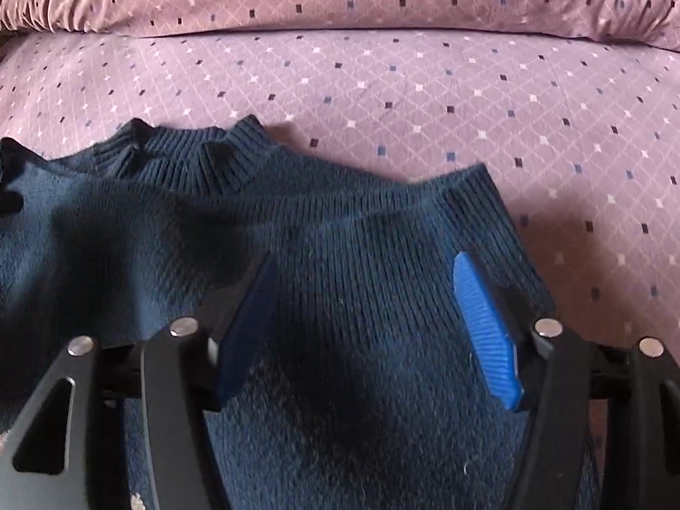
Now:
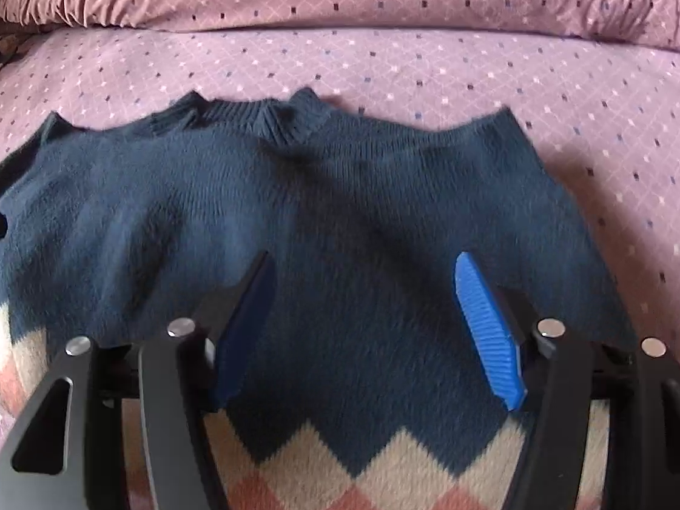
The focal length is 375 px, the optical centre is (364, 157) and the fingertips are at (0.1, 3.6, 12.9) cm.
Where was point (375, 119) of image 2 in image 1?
[323, 161]
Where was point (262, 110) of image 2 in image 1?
[198, 147]
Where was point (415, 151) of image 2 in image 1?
[358, 220]
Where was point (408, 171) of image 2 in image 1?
[347, 246]
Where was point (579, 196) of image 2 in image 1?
[572, 261]
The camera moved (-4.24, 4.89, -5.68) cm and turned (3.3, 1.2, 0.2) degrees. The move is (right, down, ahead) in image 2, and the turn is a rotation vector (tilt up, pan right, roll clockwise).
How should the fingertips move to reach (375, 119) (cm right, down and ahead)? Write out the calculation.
In image 1: (323, 161)
Lens distortion: small
With the camera's turn undone = (323, 161) rotated by (-3.3, -1.2, -0.2) degrees = (315, 183)
Parallax in y = 183 - 119 = 64 px
Pixels from centre = 183 - 157 = 26 px
Depth = (focal length * move down - pixels from centre * move ahead) / parallax = (375 * 4.89 - 26 * (-5.68)) / 64 = (1833.75 - (-147.68)) / 64 = 1981.43 / 64 = 31.0 cm
Right of the camera = (x - centre x) * depth / focal length = (375 - 364) * 31.0 / 375 = 0.9 cm
Down from the camera = (y - centre y) * depth / focal length = (119 - 157) * 31.0 / 375 = -3.1 cm
From the fingertips = (right, down, depth) - fingertips = (0.9, -3.1, 31.0) - (0.1, 3.6, 12.9) = (0.8, -6.7, 18.1) cm
Between the fingers? no
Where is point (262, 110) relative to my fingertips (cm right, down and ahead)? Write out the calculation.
In image 1: (198, 147)
Lens distortion: too large to triangulate
Estimated depth ~ 31.5 cm
Right of the camera ~ -8.7 cm
Down from the camera ~ -4.1 cm
From the fingertips = (right, down, depth) - fingertips = (-8.7, -4.1, 31.5) - (0.1, 3.6, 12.9) = (-8.8, -7.7, 18.6) cm
Between the fingers? no
